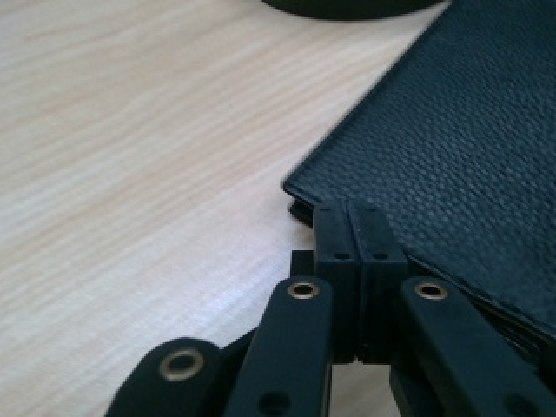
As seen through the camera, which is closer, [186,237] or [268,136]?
[186,237]

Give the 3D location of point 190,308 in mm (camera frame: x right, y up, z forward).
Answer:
(-28, -32, 121)

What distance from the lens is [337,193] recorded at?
106mm

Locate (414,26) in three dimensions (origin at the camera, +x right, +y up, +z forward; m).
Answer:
(0.070, 0.093, 0.186)

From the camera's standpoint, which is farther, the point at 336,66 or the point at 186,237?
the point at 336,66

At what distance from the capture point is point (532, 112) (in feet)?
0.39

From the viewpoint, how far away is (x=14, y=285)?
136mm

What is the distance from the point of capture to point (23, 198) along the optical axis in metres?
0.16

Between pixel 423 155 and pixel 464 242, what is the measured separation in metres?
0.03

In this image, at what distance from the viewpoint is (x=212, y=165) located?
0.502ft

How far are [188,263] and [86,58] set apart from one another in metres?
0.15

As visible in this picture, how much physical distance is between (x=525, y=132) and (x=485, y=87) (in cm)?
2.9

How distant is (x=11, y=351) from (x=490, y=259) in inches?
5.62

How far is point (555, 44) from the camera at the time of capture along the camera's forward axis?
0.470 feet

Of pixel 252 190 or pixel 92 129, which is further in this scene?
pixel 92 129

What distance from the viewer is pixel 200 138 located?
0.16 m

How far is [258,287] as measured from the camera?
0.399 ft

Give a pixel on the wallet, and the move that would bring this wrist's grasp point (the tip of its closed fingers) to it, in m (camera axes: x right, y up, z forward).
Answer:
(513, 138), offset (0.054, 0.028, 0.000)
